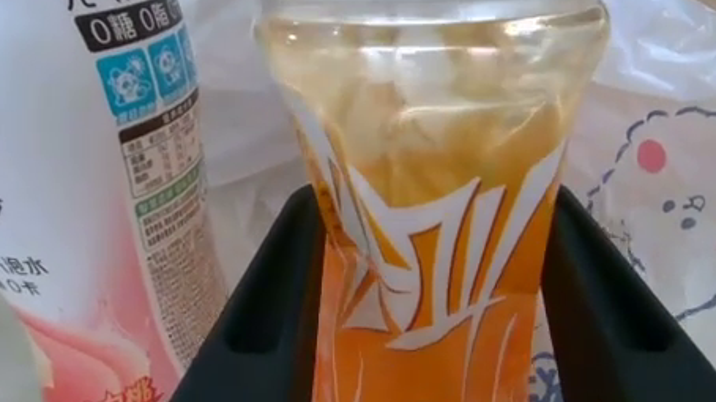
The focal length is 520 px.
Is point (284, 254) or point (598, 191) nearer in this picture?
point (284, 254)

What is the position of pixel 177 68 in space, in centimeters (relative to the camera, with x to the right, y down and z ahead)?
(-4.2, -3.1, 12.4)

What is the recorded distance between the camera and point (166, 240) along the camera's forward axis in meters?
0.133

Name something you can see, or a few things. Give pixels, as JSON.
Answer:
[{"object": "orange bottle", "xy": [426, 265]}]

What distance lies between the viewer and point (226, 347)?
8.3 centimetres

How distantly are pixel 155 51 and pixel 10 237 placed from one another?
0.051 meters

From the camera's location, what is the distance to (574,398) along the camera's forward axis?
92 millimetres

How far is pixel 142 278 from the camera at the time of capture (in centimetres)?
13.2

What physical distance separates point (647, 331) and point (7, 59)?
0.400 ft

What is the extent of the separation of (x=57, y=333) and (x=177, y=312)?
1.12 inches

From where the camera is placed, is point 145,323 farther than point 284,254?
Yes

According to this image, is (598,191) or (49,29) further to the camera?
(598,191)

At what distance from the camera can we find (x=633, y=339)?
8.1cm

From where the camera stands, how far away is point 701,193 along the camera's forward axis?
14.9cm

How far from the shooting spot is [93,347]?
0.137 meters

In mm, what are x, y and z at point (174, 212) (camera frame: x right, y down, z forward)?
(-46, 3, 133)

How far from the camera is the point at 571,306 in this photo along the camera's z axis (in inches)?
3.72
